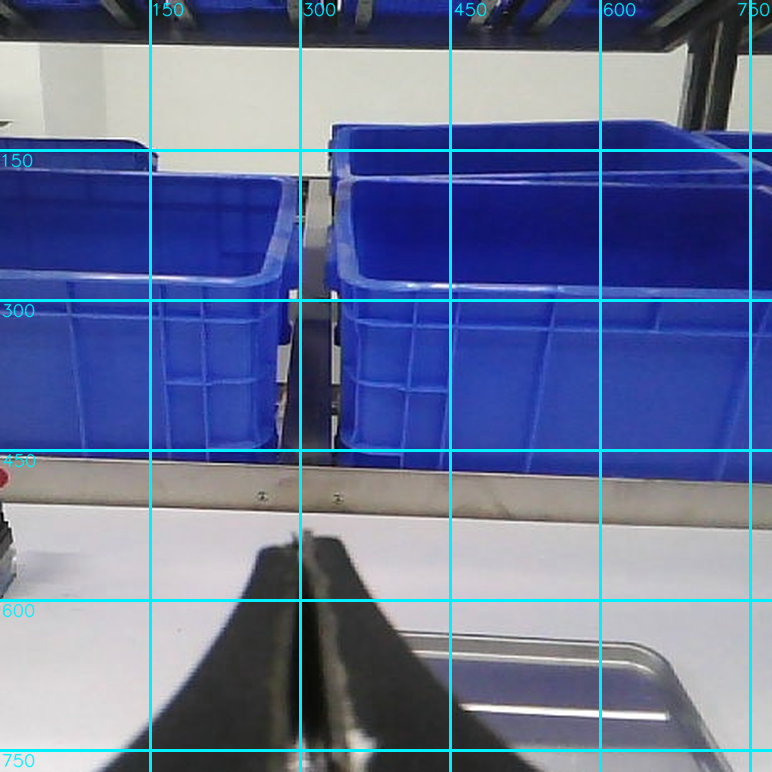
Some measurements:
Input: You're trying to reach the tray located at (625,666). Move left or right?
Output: Right.
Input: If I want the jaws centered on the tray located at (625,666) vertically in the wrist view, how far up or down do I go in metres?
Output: Down: 0.223 m.
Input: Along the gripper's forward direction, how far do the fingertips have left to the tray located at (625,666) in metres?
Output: 0.257 m.
